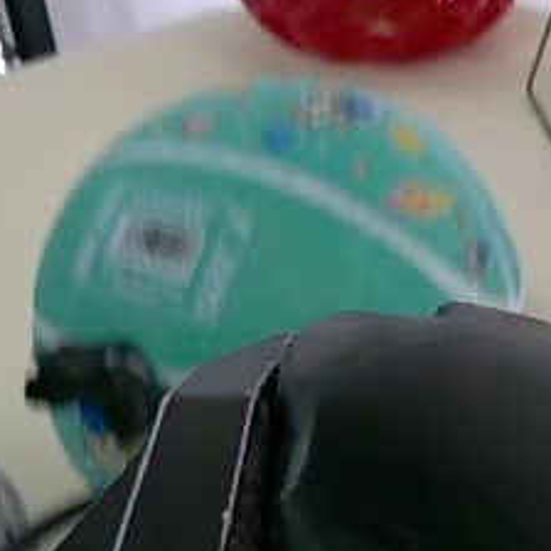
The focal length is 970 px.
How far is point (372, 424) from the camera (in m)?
0.069
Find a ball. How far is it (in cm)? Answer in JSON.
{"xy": [257, 210], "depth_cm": 27.7}
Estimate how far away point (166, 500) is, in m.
0.065
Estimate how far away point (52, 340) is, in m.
0.295
